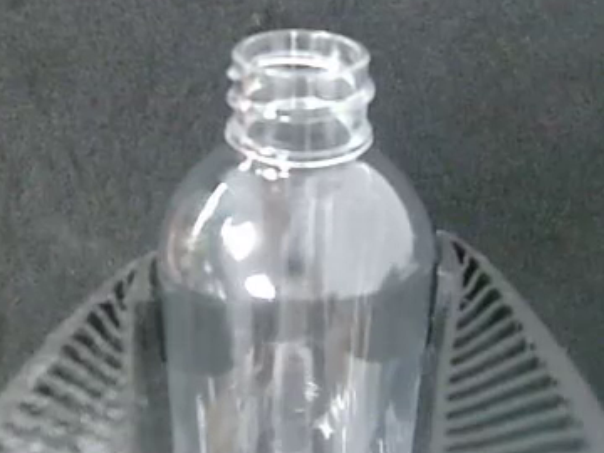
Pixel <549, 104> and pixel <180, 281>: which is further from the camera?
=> My answer is pixel <549, 104>.
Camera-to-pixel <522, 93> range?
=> 9.0 in from the camera.
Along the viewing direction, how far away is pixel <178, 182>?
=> I'd estimate 9.1 in.
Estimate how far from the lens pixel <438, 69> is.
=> 9.2 in, roughly.
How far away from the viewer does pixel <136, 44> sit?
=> 9.6 in or so.
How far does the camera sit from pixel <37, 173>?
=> I'd estimate 9.2 in.
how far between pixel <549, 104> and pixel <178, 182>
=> The distance is about 4.5 in.
